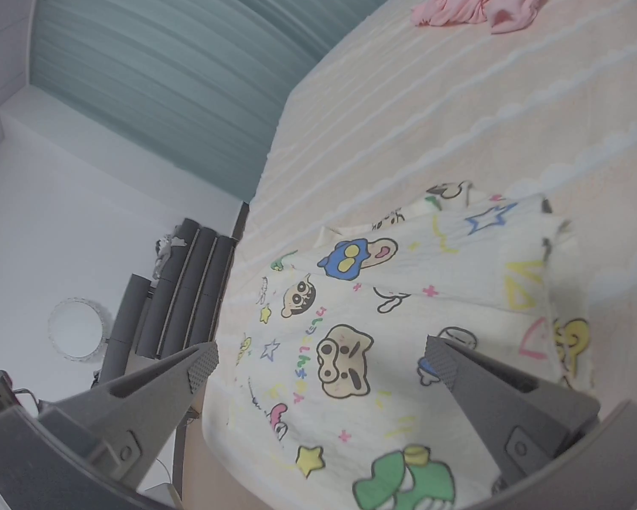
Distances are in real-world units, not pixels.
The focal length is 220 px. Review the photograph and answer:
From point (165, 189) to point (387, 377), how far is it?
221.6 centimetres

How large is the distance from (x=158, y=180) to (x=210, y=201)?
21.25 inches

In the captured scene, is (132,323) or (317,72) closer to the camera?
(317,72)

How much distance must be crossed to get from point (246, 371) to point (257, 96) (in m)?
1.732

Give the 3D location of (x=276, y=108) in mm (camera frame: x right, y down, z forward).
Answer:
(-317, -1092, 1423)

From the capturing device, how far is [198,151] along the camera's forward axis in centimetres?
171.3

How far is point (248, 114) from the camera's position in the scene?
1.458 meters

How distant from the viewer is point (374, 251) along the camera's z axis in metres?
0.146

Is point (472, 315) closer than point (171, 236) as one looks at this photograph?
Yes

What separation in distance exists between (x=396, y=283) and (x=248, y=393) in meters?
0.189

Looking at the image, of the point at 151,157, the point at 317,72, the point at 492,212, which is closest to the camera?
the point at 492,212

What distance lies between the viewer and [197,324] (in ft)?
4.983

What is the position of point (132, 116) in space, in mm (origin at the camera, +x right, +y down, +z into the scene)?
(-1602, -1145, 1300)

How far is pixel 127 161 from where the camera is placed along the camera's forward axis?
145.1 cm

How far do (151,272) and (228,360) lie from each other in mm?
1847

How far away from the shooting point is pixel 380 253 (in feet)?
0.462

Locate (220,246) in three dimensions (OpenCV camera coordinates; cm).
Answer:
(-88.4, -6.5, 189.0)

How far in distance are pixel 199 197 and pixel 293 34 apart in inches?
63.03

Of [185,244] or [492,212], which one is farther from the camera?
[185,244]

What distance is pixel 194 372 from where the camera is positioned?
7.4cm

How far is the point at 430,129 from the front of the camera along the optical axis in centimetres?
19.5

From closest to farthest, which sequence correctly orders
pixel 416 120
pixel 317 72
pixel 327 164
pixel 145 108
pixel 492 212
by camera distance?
pixel 492 212, pixel 416 120, pixel 327 164, pixel 317 72, pixel 145 108

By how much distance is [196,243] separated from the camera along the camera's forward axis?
1.751m
